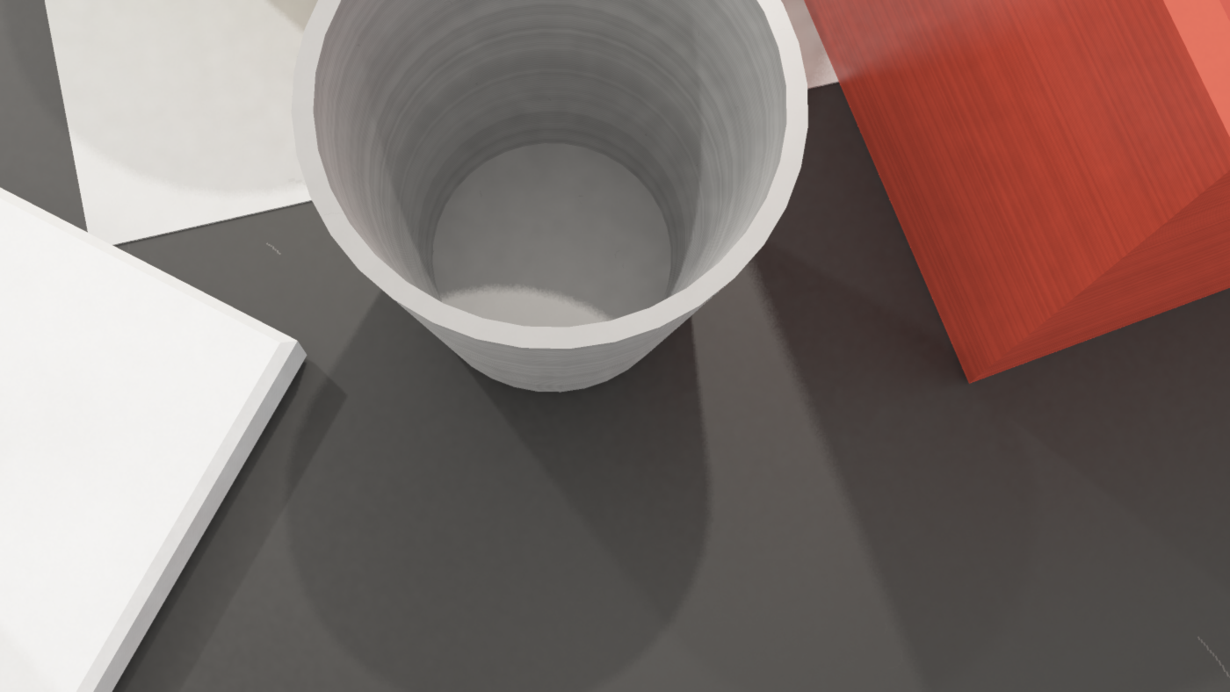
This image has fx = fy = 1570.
How far does the camera sit from the cup at (550,165)? Answer in millimetres. Answer in JSON.
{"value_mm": 297}

Which is closer to where the photo was taken from, pixel (456,275) or pixel (349,48)? Answer in JSON.
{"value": "pixel (349,48)"}

Work out how far pixel (1131,313) is from the camera's viewpoint. Answer in millimetres. Answer in JSON.
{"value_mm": 282}

How far is it from the cup at (550,165) over to pixel (212,154)? Answer in millimetres. Answer in JSON.
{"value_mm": 65}

Estimate the true distance between pixel (456,275) and pixel (1131,313). Answer in millimetres. Answer in JSON.
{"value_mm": 123}

distance camera pixel (283,131)
Answer in millimetres. Answer in JSON.
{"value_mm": 301}

120mm — is pixel (212,154) closer than that to the camera? Answer in JSON.
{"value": false}

From the camera's point of view, is pixel (904,197) more than 100mm away? Answer in JSON.
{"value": true}

